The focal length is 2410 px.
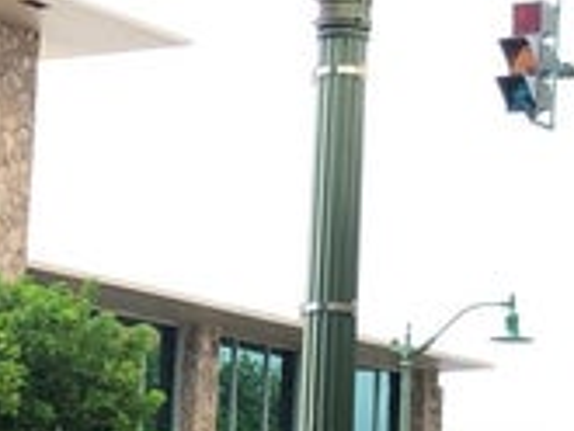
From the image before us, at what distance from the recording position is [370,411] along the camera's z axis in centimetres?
5331

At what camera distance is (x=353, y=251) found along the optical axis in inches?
286

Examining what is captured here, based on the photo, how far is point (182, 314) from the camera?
45.9m

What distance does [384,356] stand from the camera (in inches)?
2093

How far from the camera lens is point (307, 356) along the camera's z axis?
721cm

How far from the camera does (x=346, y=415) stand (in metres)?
7.02

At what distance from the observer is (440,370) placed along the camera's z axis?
54938 millimetres

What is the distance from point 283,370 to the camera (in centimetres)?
5021

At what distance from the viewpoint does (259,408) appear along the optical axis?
4920 centimetres
